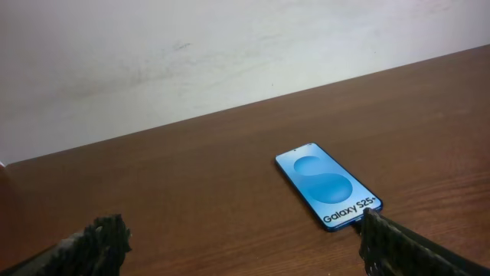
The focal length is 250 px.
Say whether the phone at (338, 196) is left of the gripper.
no
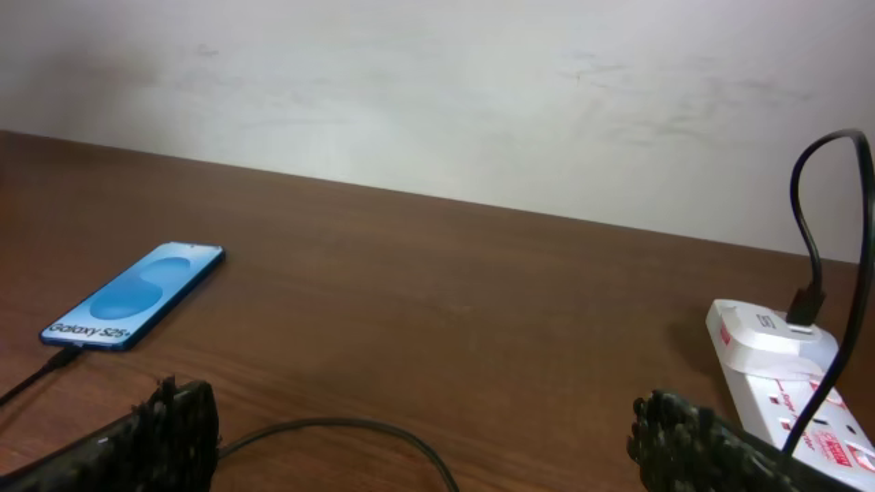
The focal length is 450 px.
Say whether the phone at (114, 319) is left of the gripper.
yes
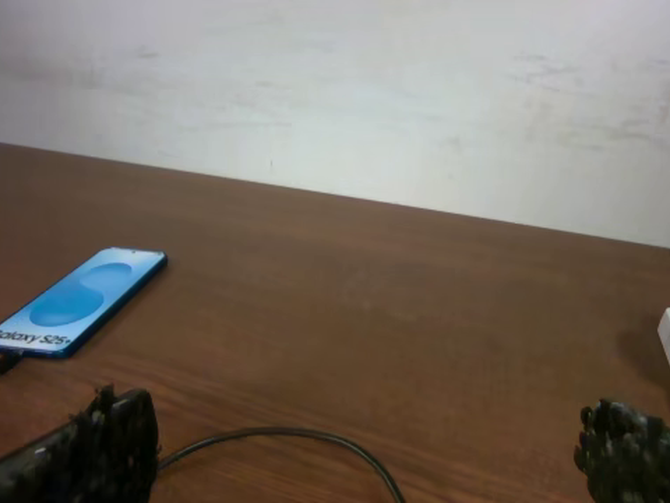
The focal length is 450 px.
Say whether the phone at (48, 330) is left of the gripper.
yes
